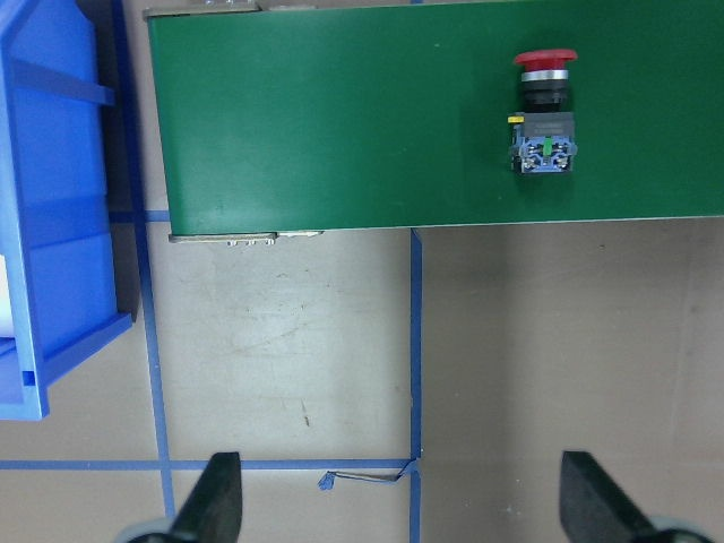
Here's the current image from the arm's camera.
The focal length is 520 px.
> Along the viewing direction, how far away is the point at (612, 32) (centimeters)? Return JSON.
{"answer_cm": 35.5}
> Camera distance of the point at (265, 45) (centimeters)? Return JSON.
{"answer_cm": 36.0}
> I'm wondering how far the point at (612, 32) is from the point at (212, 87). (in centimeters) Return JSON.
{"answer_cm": 27.7}
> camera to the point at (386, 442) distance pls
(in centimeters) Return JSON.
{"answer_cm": 49.3}
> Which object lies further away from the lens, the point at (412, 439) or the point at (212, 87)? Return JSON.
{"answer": "point at (412, 439)"}
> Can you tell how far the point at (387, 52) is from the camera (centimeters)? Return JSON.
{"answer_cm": 36.1}
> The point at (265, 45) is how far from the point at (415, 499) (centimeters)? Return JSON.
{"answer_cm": 41.8}
